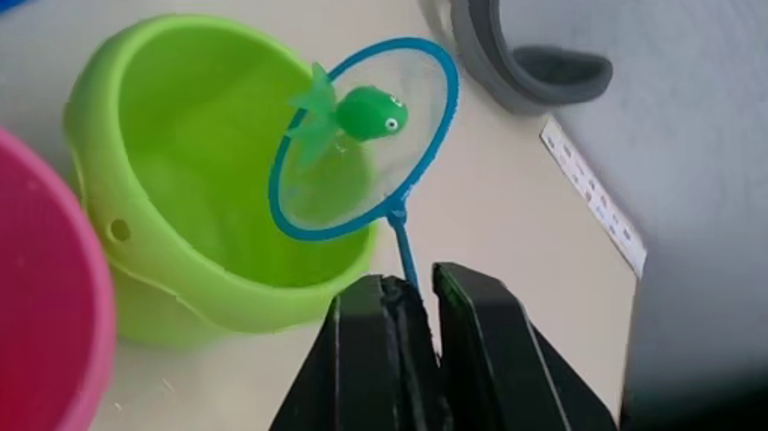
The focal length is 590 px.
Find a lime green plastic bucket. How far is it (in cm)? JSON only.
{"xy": [204, 214], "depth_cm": 27.4}
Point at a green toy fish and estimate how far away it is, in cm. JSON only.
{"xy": [371, 113], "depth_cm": 19.7}
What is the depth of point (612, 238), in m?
0.621
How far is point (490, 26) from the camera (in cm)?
49.3
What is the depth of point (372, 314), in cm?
7.5
